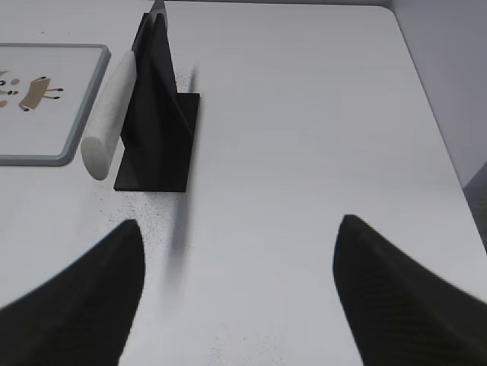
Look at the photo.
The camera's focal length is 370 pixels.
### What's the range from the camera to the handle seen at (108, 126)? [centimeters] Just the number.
27.1

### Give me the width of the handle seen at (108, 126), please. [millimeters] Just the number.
24

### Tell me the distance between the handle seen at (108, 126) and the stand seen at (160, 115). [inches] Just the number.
5.5

